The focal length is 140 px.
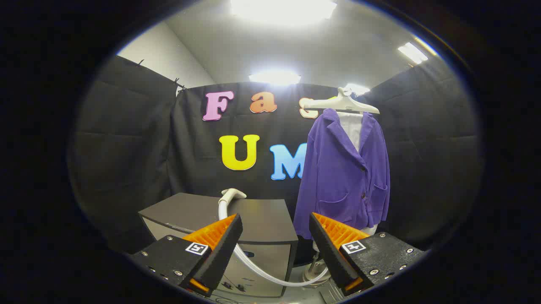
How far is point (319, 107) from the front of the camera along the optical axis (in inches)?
20.63

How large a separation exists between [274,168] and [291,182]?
17.7 centimetres

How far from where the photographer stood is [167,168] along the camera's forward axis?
88.4 centimetres

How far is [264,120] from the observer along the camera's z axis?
1074 mm

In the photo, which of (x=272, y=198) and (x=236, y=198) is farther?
(x=272, y=198)

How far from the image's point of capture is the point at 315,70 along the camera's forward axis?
1.983 metres

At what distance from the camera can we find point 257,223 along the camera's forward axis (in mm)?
366

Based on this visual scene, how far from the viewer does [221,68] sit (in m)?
1.855

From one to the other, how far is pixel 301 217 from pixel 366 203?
0.275 m

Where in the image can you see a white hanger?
(343, 102)

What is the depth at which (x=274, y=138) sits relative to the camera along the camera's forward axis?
1064mm

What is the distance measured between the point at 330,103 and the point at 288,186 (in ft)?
2.455

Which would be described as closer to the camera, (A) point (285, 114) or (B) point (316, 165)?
(B) point (316, 165)

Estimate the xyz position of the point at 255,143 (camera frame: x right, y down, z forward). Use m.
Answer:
(-0.142, -0.121, 1.054)

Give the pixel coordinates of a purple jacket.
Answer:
[342,172]

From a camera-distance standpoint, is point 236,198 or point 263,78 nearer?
point 236,198

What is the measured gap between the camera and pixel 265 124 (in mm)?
1072

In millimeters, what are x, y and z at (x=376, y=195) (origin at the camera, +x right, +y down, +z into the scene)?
(422, 179, 437)

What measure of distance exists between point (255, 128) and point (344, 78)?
2495mm

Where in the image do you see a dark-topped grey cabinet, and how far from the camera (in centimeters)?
[262,217], 40.5 centimeters
